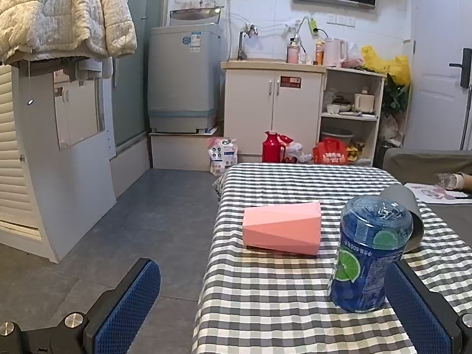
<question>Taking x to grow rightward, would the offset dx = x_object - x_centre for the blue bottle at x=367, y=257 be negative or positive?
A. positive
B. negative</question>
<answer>A</answer>
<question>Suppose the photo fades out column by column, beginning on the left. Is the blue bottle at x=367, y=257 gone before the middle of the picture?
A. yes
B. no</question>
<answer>B</answer>
